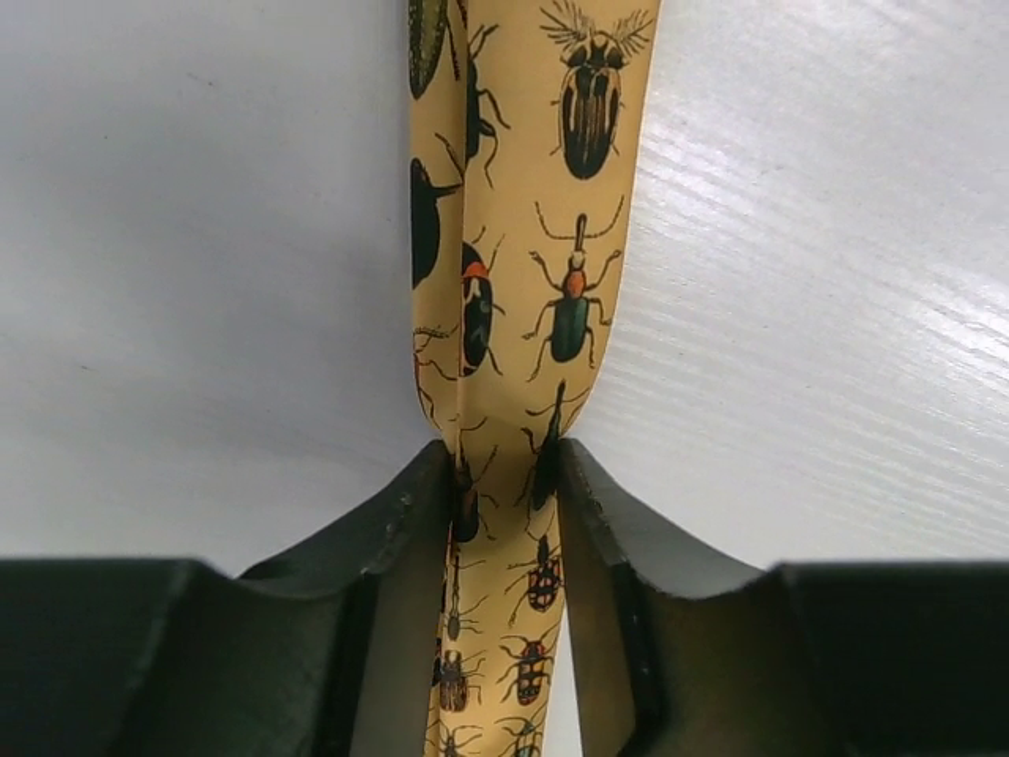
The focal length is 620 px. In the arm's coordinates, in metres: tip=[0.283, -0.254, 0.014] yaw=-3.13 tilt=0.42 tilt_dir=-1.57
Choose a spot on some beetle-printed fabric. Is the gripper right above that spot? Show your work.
Beetle-printed fabric: at (527, 90)
Spot straight below the gripper: (506, 445)
Error right in the image ≈ 0.005 m
Error up in the image ≈ 0.079 m
Image right, in the arm's axes = (cos(yaw), sin(yaw)) = (cos(-3.13), sin(-3.13)) = (-1.000, -0.012)
Image up, in the arm's axes = (-sin(yaw), cos(yaw)) = (0.012, -1.000)
Move = error right × image right + error up × image up = 0.005 × (-1.000, -0.012) + 0.079 × (0.012, -1.000) = (-0.004, -0.079) m
New position = tip + move = (0.283, -0.254) + (-0.004, -0.079) = (0.279, -0.333) m
Distance to move = √((-0.004)² + (-0.079)²) = 0.079 m
Lined up (within 0.02 m)? 0.079 ≥ 0.02, so no
